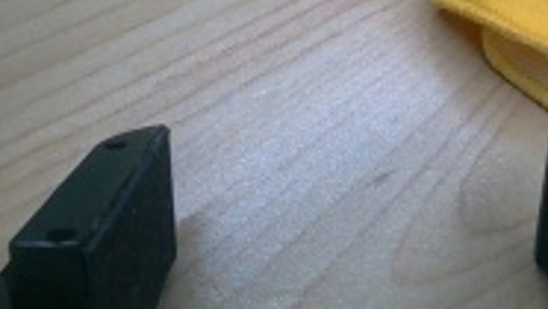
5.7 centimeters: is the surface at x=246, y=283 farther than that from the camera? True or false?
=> True
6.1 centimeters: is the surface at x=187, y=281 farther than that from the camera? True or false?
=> True
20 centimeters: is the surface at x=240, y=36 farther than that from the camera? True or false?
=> False
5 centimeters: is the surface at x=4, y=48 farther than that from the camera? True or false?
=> True
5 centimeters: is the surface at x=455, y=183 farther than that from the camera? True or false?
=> True
